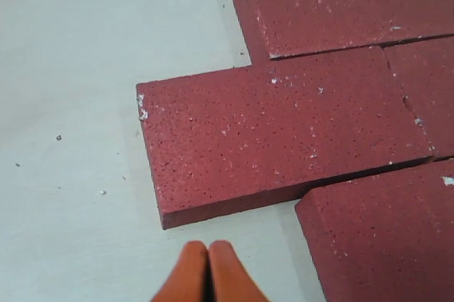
What's the distance from the claw tips to the brick at <378, 231> (inches)? Round it.

9 inches

